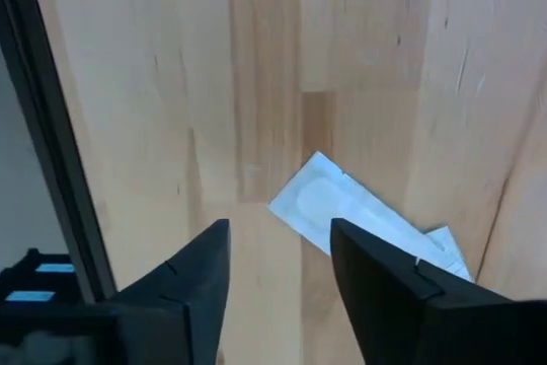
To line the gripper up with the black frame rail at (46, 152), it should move 10cm to the left and 2cm up.
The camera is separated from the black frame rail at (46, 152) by 14cm.
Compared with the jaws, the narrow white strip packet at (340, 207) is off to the right.
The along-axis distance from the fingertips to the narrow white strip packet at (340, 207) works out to 3cm.
